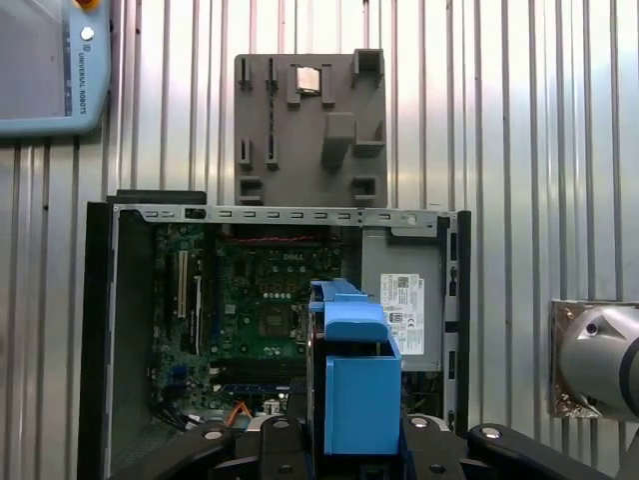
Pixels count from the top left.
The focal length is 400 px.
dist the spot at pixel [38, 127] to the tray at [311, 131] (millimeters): 353
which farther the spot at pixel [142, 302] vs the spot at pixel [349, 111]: spot at pixel [349, 111]
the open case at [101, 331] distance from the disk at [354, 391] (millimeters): 332
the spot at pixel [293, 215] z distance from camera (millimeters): 369
